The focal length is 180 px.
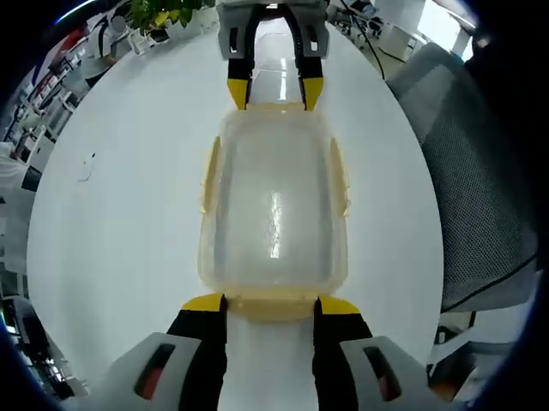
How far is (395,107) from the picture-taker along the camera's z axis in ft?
0.739

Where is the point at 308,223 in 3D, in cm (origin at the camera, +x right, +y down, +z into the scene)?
(3.2, 1.1, 15.8)

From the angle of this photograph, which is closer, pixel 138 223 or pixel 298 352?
pixel 298 352

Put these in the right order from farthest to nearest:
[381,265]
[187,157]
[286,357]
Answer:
[187,157] → [381,265] → [286,357]

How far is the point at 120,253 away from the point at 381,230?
307 mm

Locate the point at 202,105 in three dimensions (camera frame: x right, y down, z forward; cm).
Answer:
(-10.5, -16.0, 22.6)

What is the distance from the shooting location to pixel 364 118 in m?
0.211

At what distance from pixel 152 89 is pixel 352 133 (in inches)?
15.94

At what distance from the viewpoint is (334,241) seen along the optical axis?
0.527ft

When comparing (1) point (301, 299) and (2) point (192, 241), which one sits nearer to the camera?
(1) point (301, 299)

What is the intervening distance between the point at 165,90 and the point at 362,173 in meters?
0.374

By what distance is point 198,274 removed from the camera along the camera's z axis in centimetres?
15.7

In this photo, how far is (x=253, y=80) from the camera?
24.0 centimetres

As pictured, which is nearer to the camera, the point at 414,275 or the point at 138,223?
the point at 414,275

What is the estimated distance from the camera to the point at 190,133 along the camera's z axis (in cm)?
20.9

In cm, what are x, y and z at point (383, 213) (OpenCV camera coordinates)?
(12.0, 0.2, 17.1)

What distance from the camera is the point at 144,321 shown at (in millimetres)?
141

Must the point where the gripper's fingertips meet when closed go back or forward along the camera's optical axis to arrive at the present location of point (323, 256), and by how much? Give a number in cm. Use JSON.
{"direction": "forward", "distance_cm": 3.5}

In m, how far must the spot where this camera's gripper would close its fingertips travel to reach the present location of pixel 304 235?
0.054

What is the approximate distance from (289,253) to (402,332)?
0.556 ft

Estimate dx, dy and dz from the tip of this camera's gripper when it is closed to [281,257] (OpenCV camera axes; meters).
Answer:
(0.011, -0.012, 0.025)

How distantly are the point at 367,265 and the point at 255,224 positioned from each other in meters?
0.117

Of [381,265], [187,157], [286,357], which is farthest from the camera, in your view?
[187,157]

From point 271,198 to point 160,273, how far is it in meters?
0.141

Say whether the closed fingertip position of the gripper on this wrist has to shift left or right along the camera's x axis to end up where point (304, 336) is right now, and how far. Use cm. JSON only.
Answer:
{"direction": "right", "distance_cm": 3.3}

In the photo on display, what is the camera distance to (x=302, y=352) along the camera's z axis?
0.440ft

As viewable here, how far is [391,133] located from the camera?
0.205 metres
